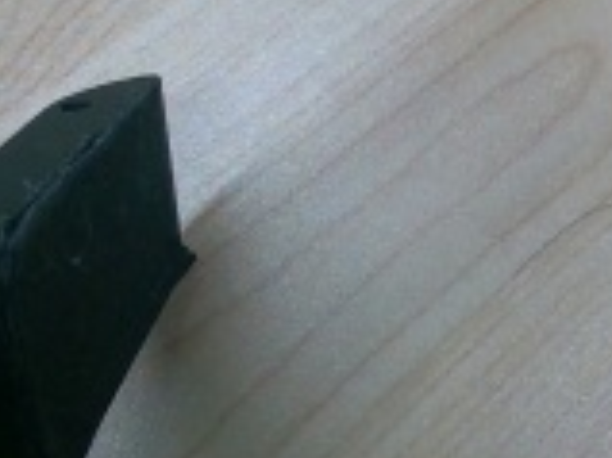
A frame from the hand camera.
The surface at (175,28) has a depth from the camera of 0.119 meters.
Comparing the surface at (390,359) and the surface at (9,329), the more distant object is the surface at (390,359).
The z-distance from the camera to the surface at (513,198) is 0.104 meters.
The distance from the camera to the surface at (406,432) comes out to 0.097 meters.
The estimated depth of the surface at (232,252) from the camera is 0.107 meters.
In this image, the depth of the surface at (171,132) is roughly 0.113 meters.
